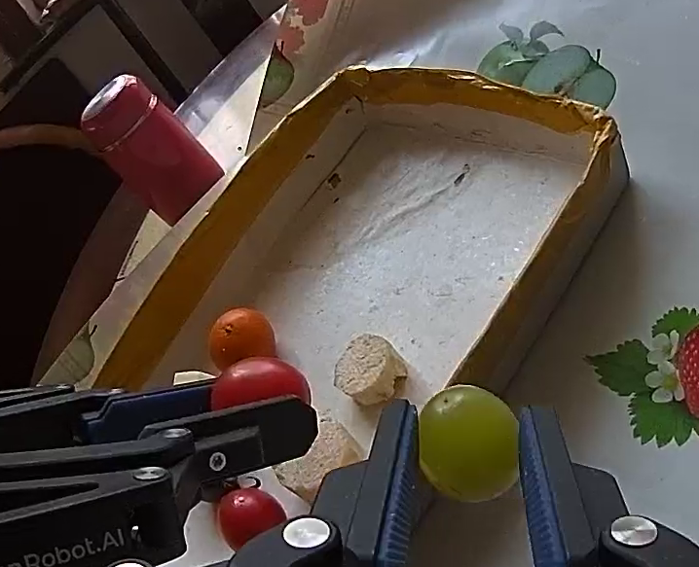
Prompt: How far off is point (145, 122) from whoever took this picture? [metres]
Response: 0.450

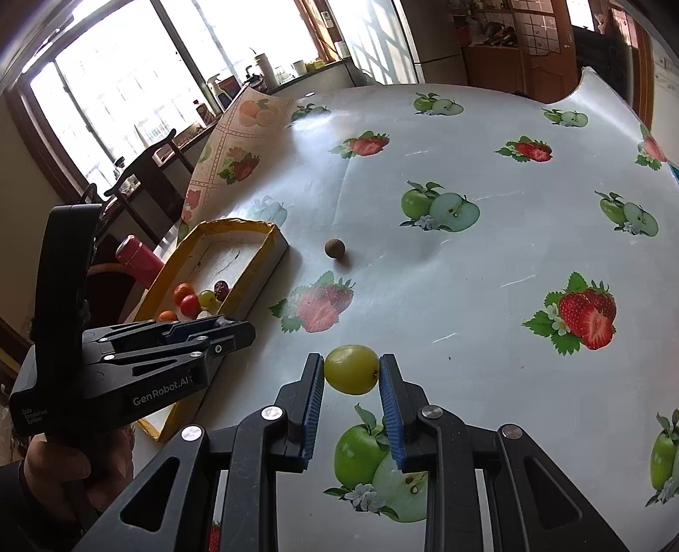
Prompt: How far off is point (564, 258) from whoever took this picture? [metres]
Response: 0.191

